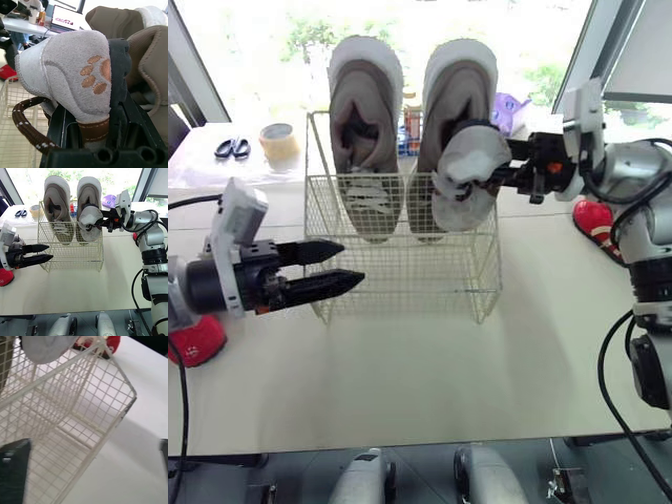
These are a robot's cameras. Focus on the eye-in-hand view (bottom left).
Find the real distance, not the image one, between the spot at pixel (71,437) and the spot at pixel (23,483).
(A) 25.8 cm
(B) 13.2 cm
Answer: A
The spot at pixel (79,422) is how far from the camera?
(A) 37.5 cm
(B) 19.9 cm
Answer: A
Tell me the distance between the spot at pixel (66,455) and the spot at pixel (51,443).
(A) 11.5 cm
(B) 5.6 cm
(C) 2.7 cm
Answer: C
Compute the depth of the spot at pixel (66,455) in camera coordinates.
(A) 31.9 cm
(B) 46.3 cm
Answer: A
